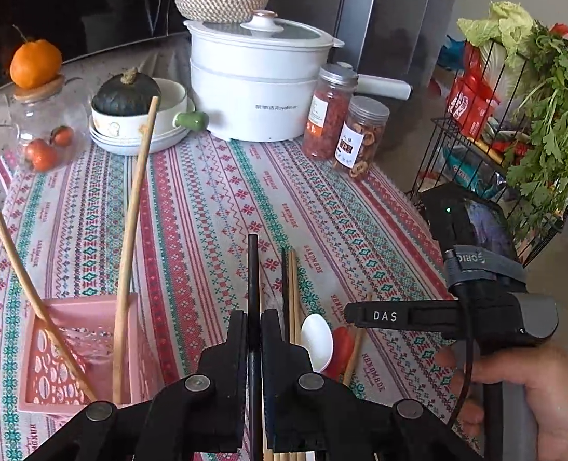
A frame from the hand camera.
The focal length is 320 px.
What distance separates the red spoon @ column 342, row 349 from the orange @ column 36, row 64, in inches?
About 20 inches, straight-line.
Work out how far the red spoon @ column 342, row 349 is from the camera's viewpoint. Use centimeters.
28 centimeters or so.
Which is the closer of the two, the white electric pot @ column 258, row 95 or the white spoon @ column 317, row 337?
The white spoon is the nearer one.
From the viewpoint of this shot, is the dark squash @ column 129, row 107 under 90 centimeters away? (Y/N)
Y
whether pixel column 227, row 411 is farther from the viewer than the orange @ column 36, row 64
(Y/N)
N
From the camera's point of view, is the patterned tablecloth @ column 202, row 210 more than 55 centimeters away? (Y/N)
N
